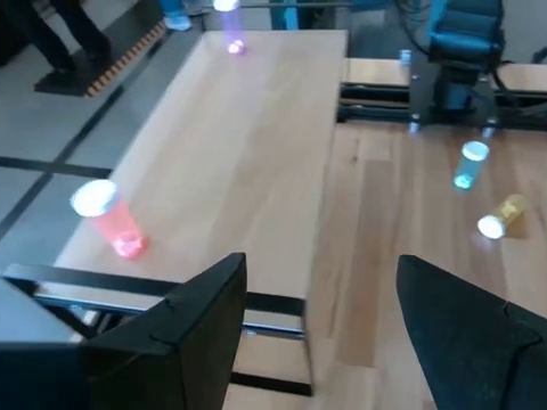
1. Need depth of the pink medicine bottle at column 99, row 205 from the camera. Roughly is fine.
24 centimeters.
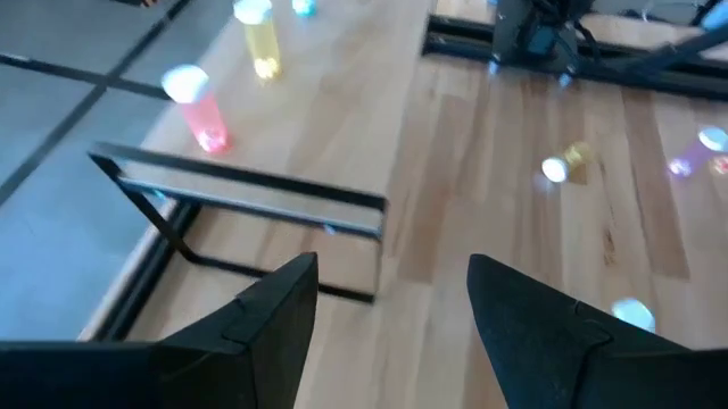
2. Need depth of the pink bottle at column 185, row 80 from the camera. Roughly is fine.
24 centimeters.
